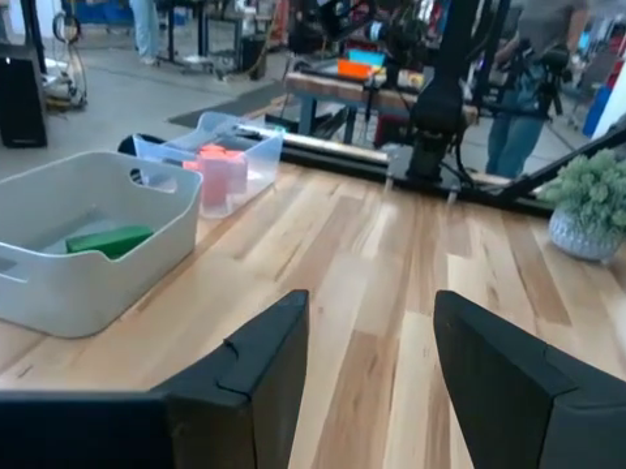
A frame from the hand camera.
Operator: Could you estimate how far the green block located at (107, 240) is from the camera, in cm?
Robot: About 40.7 centimeters
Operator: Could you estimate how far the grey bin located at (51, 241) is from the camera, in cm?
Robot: About 44.2 centimeters
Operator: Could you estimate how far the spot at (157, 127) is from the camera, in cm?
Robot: About 362.5 centimeters
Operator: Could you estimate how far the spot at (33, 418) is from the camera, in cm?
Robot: About 3.6 centimeters
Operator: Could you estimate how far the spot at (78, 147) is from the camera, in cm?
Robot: About 311.6 centimeters
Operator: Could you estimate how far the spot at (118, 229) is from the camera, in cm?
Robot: About 42.8 centimeters
